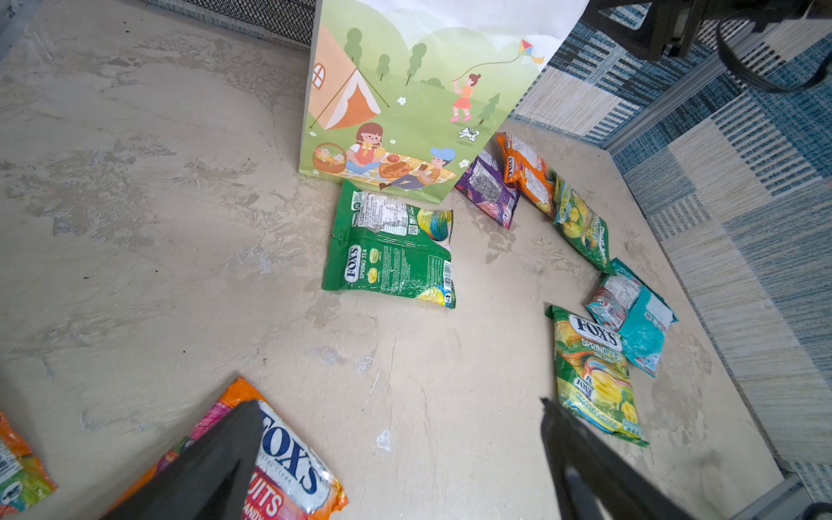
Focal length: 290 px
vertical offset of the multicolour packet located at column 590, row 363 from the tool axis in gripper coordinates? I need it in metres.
down 0.215 meters
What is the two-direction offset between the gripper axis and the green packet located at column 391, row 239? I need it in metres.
left 0.006 meters; down 0.061 meters
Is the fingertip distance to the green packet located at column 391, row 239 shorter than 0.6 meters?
yes
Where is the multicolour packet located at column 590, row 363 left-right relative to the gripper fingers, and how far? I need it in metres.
right 0.264 meters
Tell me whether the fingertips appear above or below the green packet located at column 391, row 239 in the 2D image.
below
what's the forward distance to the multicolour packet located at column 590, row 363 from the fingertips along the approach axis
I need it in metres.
about 0.223 meters
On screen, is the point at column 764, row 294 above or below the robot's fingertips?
above
